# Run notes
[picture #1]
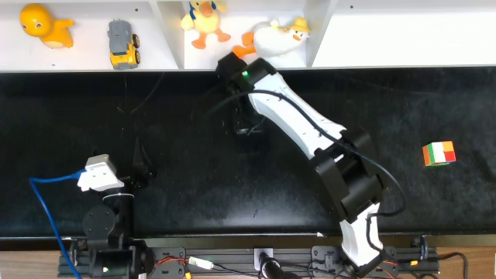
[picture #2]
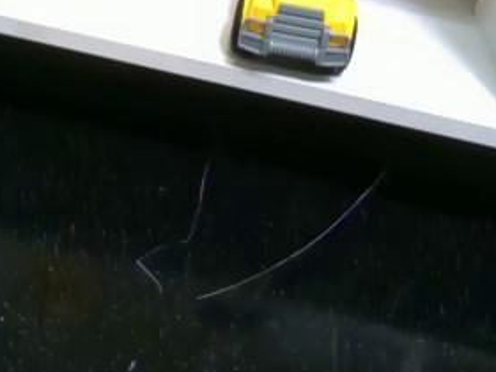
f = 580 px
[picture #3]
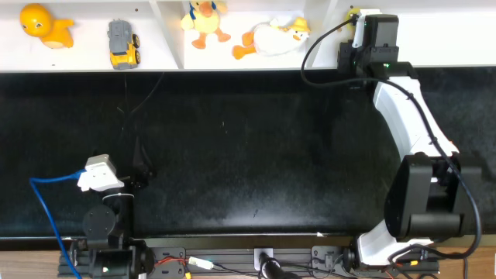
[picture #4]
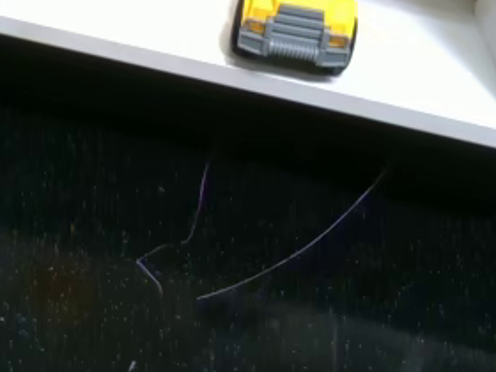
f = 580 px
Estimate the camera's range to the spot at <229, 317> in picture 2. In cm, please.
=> Measured from the camera, the spot at <229, 317> in picture 2 is 29.4 centimetres away.
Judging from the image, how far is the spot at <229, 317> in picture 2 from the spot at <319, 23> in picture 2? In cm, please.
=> Going straight from the spot at <229, 317> in picture 2 to the spot at <319, 23> in picture 2 covers 15.1 centimetres.
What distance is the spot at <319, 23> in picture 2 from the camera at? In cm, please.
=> The depth of the spot at <319, 23> in picture 2 is 26.9 centimetres.
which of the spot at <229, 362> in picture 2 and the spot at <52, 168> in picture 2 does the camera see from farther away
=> Between the spot at <229, 362> in picture 2 and the spot at <52, 168> in picture 2, the one lying at greater depth is the spot at <52, 168> in picture 2.
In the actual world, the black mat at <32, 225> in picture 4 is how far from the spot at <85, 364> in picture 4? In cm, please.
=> As the crow flies, the black mat at <32, 225> in picture 4 to the spot at <85, 364> in picture 4 is 9.5 centimetres.
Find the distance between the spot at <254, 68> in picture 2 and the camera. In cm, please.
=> Measured from the camera, the spot at <254, 68> in picture 2 is 29.5 centimetres away.
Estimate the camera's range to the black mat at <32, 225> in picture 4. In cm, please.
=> The scene depth at the black mat at <32, 225> in picture 4 is 31.9 centimetres.
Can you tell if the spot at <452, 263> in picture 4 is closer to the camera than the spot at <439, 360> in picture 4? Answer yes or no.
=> no
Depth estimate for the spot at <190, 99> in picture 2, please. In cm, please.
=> The camera sees the spot at <190, 99> in picture 2 at a depth of 44.4 centimetres.
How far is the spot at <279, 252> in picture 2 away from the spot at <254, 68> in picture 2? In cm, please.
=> The straight-line distance between the spot at <279, 252> in picture 2 and the spot at <254, 68> in picture 2 is 10.9 centimetres.
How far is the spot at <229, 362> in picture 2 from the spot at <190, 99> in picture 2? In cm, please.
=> The Euclidean distance from the spot at <229, 362> in picture 2 to the spot at <190, 99> in picture 2 measures 22.8 centimetres.
